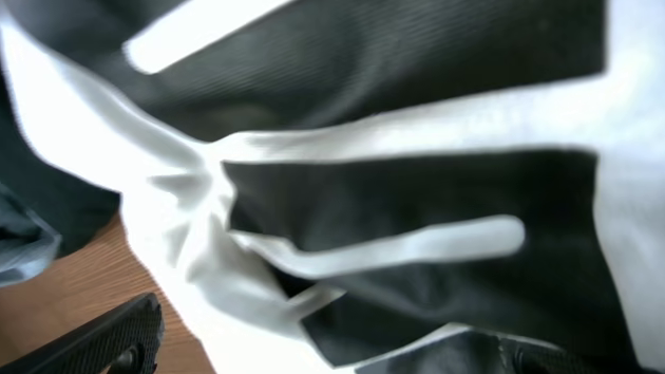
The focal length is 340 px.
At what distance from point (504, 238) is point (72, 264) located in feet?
0.99

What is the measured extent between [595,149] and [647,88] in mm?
15

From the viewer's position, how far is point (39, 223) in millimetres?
173

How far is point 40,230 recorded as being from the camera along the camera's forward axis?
0.572ft

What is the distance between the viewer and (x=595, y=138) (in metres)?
0.08

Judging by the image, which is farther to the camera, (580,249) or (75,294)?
(75,294)

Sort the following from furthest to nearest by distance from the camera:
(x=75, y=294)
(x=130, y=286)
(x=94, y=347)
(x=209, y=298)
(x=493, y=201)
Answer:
1. (x=75, y=294)
2. (x=130, y=286)
3. (x=209, y=298)
4. (x=493, y=201)
5. (x=94, y=347)

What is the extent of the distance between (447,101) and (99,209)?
0.17m

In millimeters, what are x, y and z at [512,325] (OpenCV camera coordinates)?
(46, 35, 87)

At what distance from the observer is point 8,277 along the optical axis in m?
0.18

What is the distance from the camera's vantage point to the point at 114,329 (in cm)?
7.5

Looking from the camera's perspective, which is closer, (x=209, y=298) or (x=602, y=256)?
(x=602, y=256)

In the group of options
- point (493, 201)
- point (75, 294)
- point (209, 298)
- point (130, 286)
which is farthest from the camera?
point (75, 294)

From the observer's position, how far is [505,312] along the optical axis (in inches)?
3.48

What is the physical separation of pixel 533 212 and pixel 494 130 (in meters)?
0.02

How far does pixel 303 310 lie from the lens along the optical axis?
11.5cm

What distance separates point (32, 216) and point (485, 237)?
210mm

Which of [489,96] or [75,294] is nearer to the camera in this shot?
[489,96]

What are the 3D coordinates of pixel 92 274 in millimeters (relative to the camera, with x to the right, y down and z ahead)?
(-178, 64, 250)

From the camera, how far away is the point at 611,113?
7.4 centimetres

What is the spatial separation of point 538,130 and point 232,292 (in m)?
0.10

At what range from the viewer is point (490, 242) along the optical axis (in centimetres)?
9.1

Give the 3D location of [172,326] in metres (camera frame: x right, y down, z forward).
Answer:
(-0.104, 0.091, 0.220)
